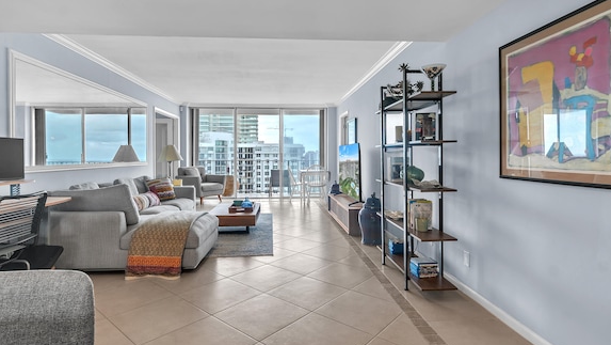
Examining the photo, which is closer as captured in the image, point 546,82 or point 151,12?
point 546,82

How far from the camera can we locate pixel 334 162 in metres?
8.92

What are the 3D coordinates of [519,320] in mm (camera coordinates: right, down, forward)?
(1445, 998, 2222)

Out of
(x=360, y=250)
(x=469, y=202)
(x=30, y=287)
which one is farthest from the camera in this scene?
(x=360, y=250)

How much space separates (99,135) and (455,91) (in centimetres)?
470

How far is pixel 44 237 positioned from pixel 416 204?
3600 millimetres

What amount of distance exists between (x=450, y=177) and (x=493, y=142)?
2.13 feet

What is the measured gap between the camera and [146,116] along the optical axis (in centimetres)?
623

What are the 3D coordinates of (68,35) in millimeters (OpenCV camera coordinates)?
(-2762, -1593, 3746)

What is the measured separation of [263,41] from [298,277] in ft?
8.96

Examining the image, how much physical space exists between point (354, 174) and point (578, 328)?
416 centimetres

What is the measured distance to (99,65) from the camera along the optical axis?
460cm

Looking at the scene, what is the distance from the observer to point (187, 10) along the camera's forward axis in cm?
247

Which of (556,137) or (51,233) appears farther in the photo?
(51,233)

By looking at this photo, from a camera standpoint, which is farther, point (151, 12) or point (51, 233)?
point (51, 233)

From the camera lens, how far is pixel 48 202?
9.56 feet

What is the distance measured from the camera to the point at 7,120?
3125 millimetres

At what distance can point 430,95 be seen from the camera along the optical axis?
2.90 metres

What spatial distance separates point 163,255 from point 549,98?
3363 mm

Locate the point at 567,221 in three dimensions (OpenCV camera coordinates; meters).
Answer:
(1.49, 0.28, 1.86)

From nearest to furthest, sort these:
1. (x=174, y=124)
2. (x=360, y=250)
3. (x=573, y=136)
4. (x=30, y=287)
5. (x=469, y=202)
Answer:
(x=30, y=287)
(x=573, y=136)
(x=469, y=202)
(x=360, y=250)
(x=174, y=124)

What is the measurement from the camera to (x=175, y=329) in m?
2.26

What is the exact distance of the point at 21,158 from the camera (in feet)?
10.0
